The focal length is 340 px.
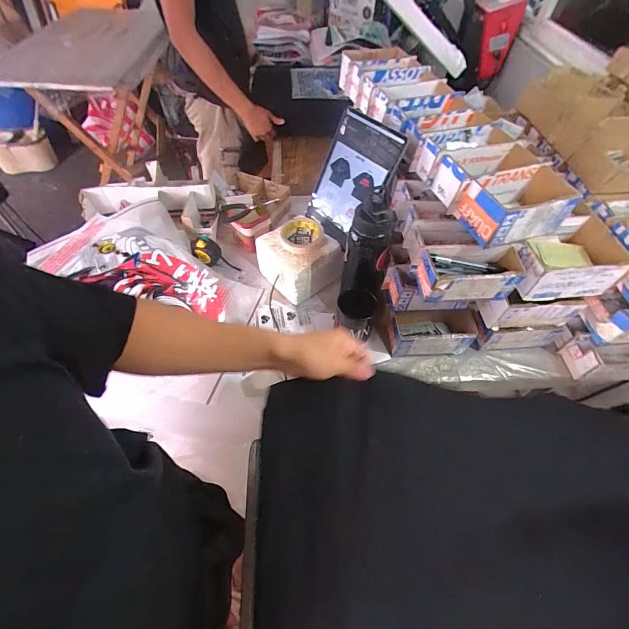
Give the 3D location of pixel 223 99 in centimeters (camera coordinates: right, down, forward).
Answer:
(-30.6, -72.0, 113.8)

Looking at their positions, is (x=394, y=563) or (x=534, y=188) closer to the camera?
(x=394, y=563)

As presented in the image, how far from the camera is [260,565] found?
0.43 m

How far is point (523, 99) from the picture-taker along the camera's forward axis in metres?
0.85

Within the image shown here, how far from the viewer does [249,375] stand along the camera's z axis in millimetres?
658

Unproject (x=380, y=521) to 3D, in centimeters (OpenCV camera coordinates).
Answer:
(8.7, 27.1, 44.4)

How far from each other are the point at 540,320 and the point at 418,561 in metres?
0.48

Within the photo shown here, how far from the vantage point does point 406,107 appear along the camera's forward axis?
27.29 inches

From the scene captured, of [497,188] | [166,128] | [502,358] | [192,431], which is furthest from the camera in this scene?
[166,128]

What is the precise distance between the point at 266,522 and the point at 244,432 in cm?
23.0

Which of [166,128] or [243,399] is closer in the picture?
[243,399]

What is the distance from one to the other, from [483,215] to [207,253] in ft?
1.91

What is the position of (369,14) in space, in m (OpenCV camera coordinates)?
(0.291, -1.590, 1.801)

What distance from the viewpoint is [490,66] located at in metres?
1.24

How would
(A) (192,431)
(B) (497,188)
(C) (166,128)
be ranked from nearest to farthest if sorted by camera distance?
(B) (497,188), (A) (192,431), (C) (166,128)

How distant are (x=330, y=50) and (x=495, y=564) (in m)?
1.94

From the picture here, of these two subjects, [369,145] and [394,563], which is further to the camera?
[369,145]

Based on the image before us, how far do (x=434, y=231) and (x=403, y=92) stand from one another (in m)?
0.37

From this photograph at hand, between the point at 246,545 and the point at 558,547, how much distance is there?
36.9 cm

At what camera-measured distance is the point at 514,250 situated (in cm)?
58.8

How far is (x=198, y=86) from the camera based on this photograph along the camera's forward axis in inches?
49.01

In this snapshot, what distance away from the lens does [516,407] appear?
48.9 cm

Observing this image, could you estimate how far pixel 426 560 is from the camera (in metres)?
0.40
